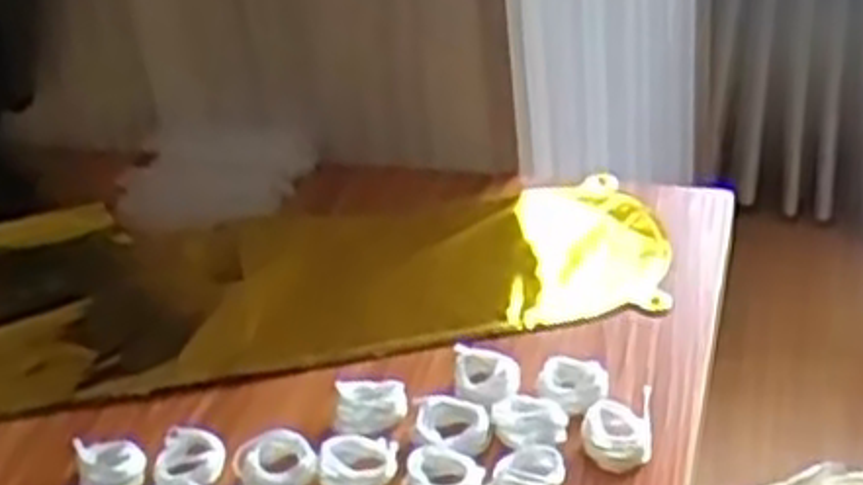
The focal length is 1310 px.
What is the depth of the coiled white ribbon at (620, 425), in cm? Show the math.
Edges: (649, 386), (603, 470)
True size ≈ 3.9 cm
Size in pixels = √((649 − 603)² + (470 − 386)²) = 96 px
Distance = focal length × true size ÷ size in pixels = 1310 × 3.9 ÷ 96 = 53.2 cm
